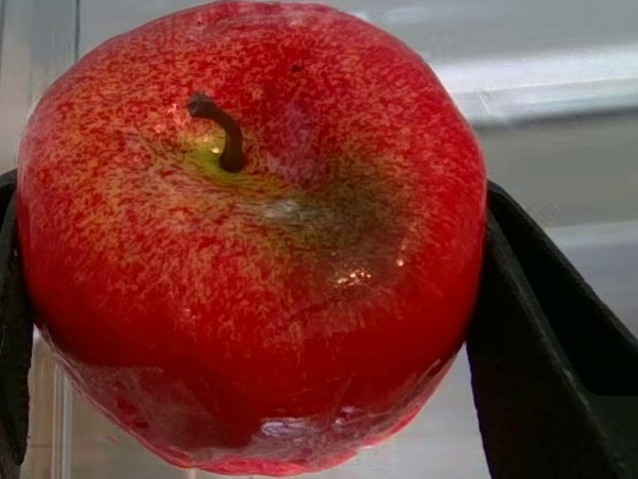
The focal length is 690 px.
<question>Distance between pixel [522, 178] and pixel [564, 217] please
Use millimeters. Tell me briefly.</question>
<answer>Pixel [522, 178] and pixel [564, 217] are 28mm apart.</answer>
<question>What's the range from the camera to pixel [562, 66]? Use millimeters. Tell me briefly.</question>
<answer>In camera coordinates, pixel [562, 66] has a depth of 359mm.</answer>
<question>distance from camera to pixel [595, 231]? Use millimeters. Tell me briefly.</question>
<answer>Pixel [595, 231] appears at a camera distance of 371mm.</answer>
<question>Length of the straight line joining pixel [562, 66] and pixel [595, 231]? Use millimeters. Tell me briefly.</question>
<answer>A straight line from pixel [562, 66] to pixel [595, 231] would be 83mm long.</answer>
<question>What depth does the camera see pixel [564, 217] at? Use millimeters. Tell me briefly.</question>
<answer>The distance between the lens and pixel [564, 217] is 370mm.</answer>
<question>Report the depth value at pixel [522, 178]. Use millimeters. Tell me briefly.</question>
<answer>The estimated depth of pixel [522, 178] from the camera is 368mm.</answer>
